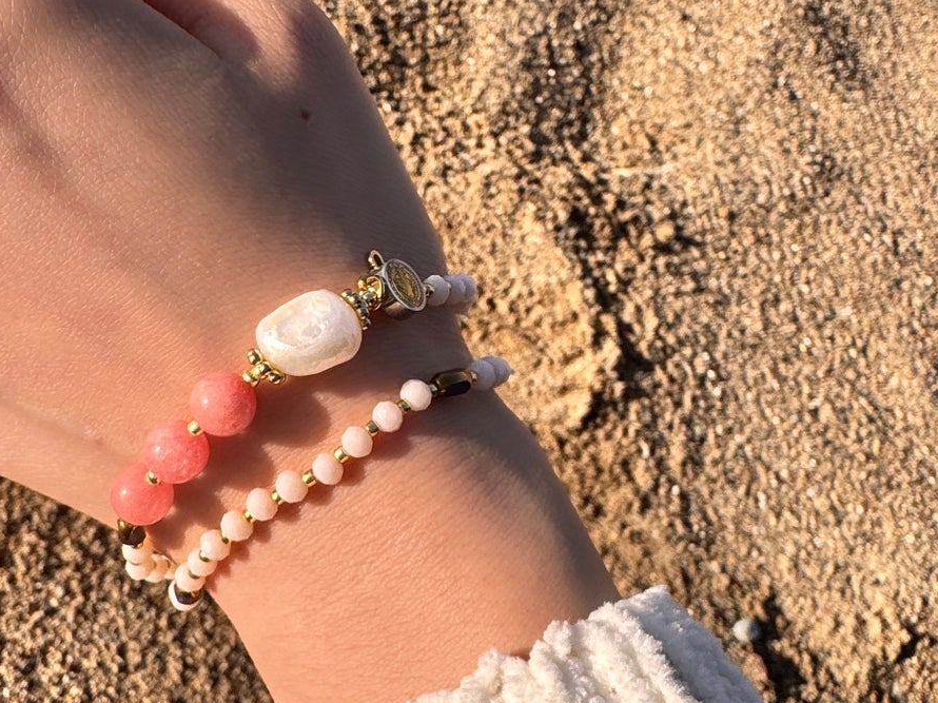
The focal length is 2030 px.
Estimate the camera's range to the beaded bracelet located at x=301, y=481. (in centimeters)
29.9cm, roughly.
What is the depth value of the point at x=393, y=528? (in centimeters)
30.1cm.
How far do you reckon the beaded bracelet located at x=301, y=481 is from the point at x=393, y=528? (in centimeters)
They're about 1.5cm apart.
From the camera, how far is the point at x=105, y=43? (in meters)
The depth is 0.296m.
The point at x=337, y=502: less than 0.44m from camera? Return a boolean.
True
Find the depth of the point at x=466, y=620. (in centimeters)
It's 29.9cm away.
